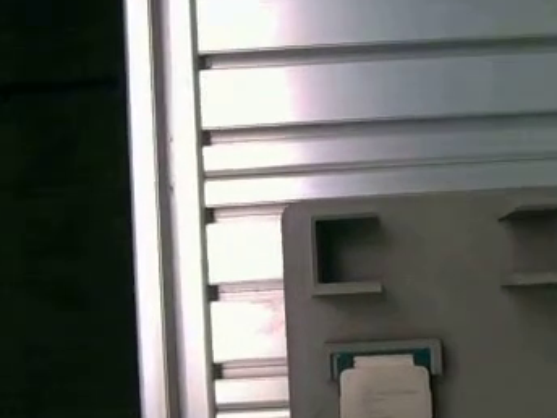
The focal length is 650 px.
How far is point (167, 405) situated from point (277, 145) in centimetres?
14.5

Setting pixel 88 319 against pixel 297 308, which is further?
pixel 88 319

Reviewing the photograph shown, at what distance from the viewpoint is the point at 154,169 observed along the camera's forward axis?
1.128 feet

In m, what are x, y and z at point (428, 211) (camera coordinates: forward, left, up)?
(0.320, -0.076, -0.001)

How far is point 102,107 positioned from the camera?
122.4 centimetres

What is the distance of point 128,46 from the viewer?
0.354 m

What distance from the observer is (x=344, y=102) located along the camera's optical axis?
13.26 inches

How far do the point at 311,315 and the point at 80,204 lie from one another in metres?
0.961

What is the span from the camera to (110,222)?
1.198 meters

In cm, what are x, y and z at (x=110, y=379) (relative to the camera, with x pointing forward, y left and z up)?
(116.5, 29.6, -30.5)

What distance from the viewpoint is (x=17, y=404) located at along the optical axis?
1180 mm

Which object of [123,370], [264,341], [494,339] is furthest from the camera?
[123,370]

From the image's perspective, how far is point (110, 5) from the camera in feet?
4.100

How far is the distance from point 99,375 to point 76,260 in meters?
0.209

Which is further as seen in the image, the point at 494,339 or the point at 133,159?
the point at 133,159

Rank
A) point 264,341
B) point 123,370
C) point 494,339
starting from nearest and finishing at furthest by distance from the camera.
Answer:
point 494,339 < point 264,341 < point 123,370

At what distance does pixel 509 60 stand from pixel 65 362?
1.045m

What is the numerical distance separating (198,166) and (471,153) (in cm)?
14.1

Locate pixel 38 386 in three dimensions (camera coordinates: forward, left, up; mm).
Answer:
(1179, 426, -318)

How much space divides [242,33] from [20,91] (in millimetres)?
987

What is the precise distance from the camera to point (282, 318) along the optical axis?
1.072 ft

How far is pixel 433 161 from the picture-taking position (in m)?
0.328
